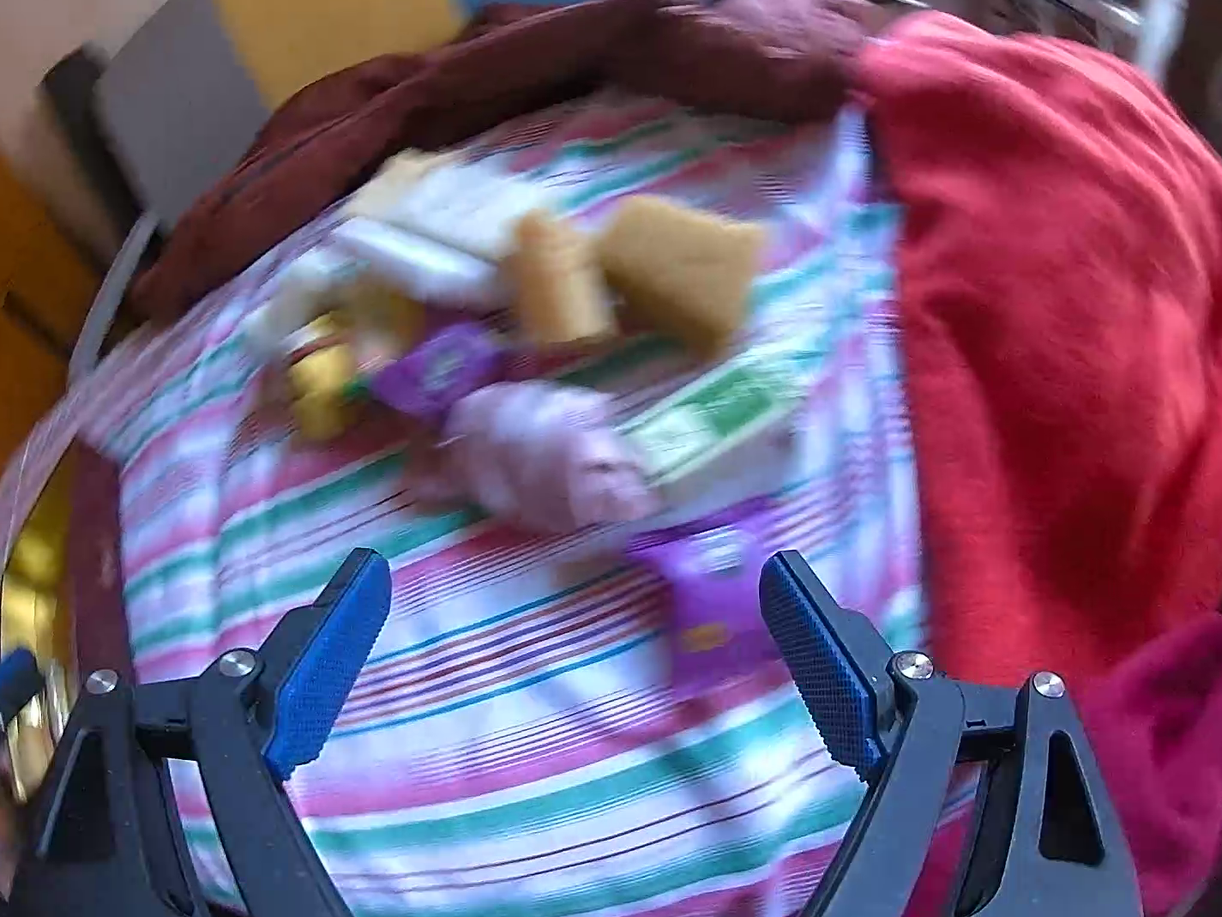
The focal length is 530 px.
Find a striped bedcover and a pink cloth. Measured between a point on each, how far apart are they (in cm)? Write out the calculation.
Striped bedcover: at (512, 760), depth ≈ 17.8 cm
Pink cloth: at (531, 450), depth ≈ 21.1 cm
Gap in the image plane ≈ 12.6 cm
Depth gap = 21.1 − 17.8 = 3.3 cm
Distance = √(gap in the image plane² + depth gap²) = √(12.6² + 3.3²) = 13.0 cm
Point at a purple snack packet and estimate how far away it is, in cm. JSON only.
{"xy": [712, 558], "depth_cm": 17.7}
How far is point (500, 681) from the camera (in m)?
0.20
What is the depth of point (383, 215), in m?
0.32
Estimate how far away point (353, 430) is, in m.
0.28
